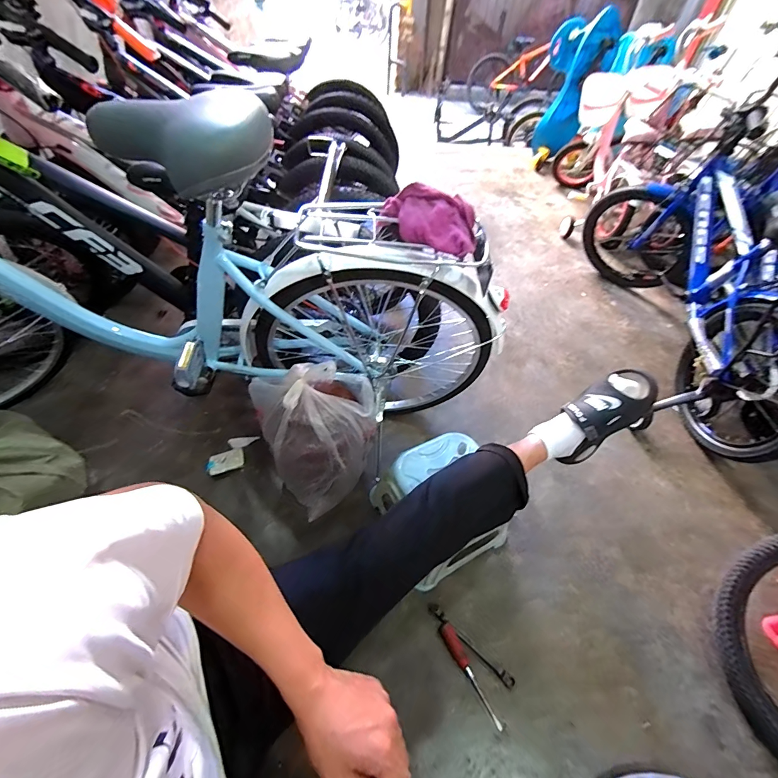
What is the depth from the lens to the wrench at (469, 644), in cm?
79.8
